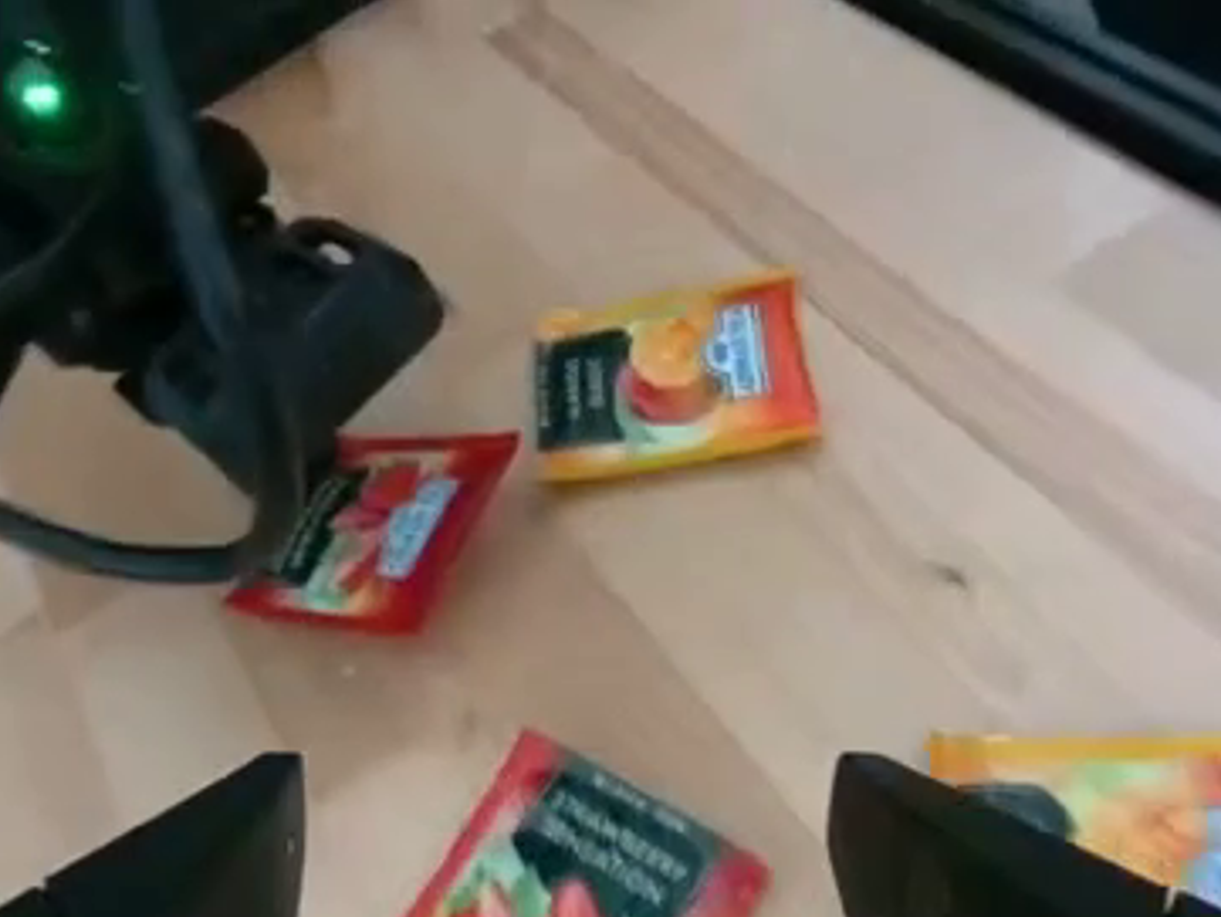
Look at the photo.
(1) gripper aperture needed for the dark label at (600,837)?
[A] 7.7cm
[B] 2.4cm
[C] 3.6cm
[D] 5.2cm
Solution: B
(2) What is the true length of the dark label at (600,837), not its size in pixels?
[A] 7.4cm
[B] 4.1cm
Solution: B
